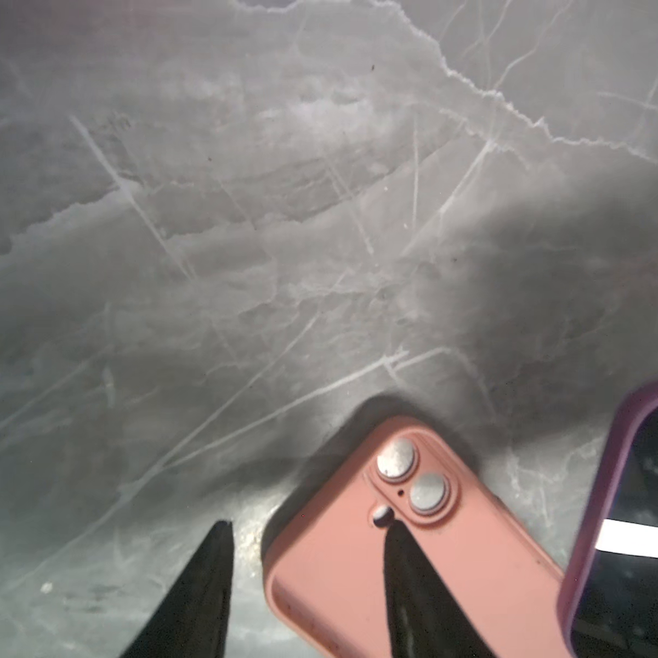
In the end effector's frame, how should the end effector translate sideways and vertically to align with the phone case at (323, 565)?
right 0.5 centimeters and down 3.6 centimeters
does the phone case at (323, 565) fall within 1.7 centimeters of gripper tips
no
